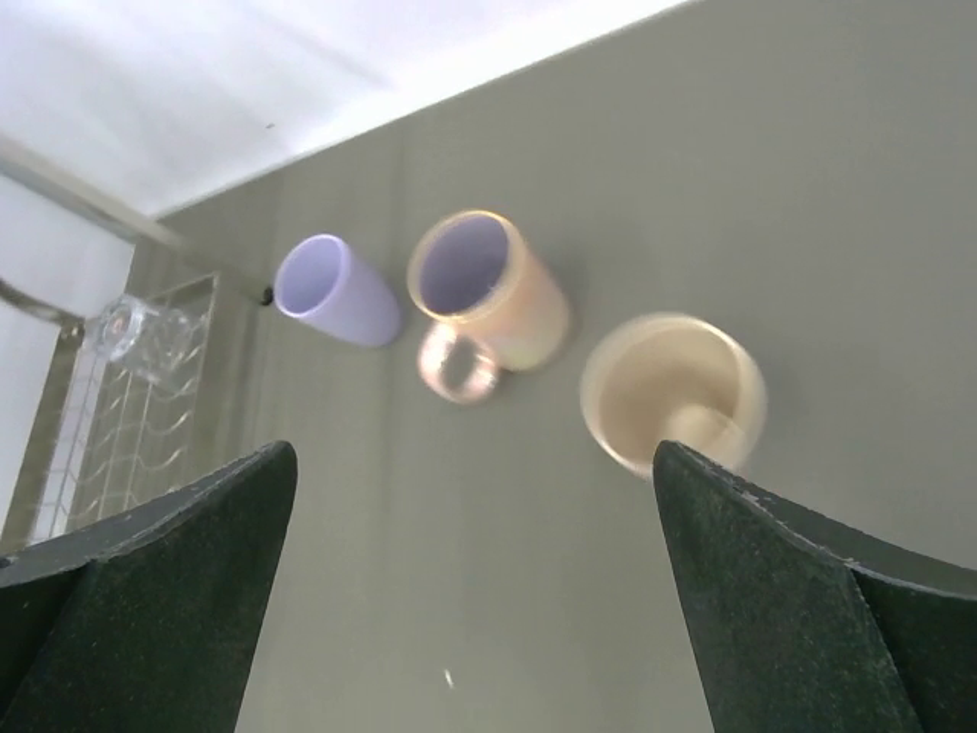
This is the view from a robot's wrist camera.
claw tip to the beige tumbler @ (672, 394) distance: 28.9 centimeters
